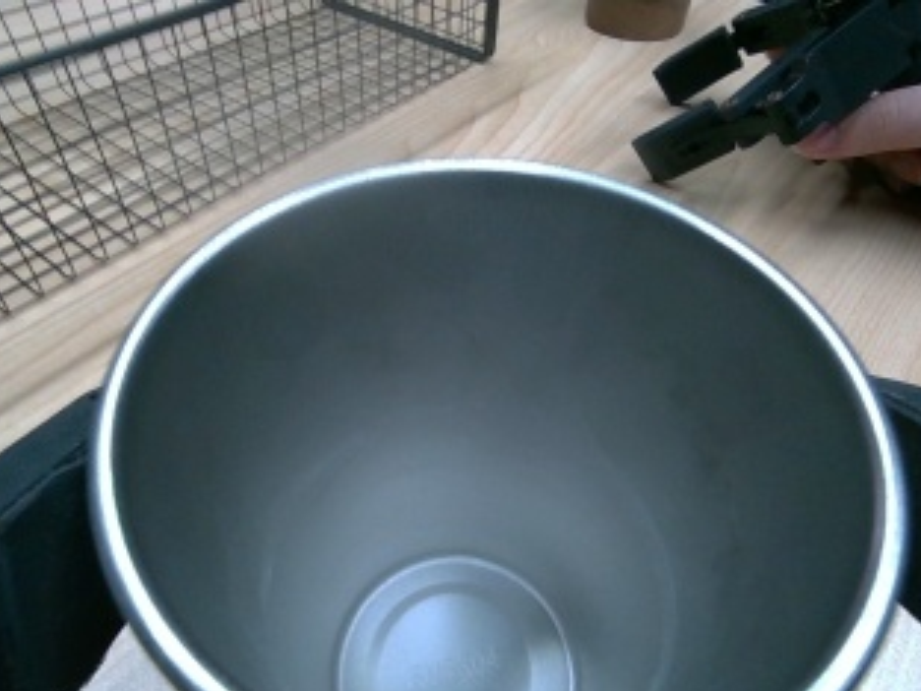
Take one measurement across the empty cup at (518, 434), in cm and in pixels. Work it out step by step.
Physical span ≈ 7.8 cm
Edge pixels: (95, 434), (892, 434)
Apparent span = 892 - 95 = 797 px
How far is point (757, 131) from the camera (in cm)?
25.8
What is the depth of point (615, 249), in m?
0.09
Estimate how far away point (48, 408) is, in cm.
20.5
